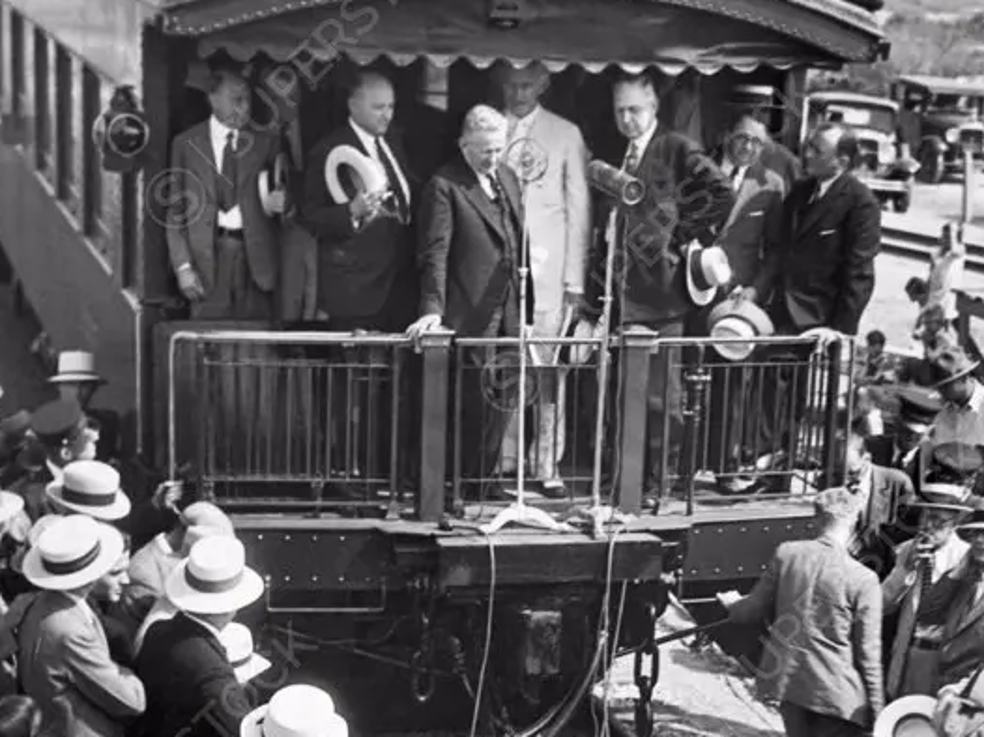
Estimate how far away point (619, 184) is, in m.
9.734
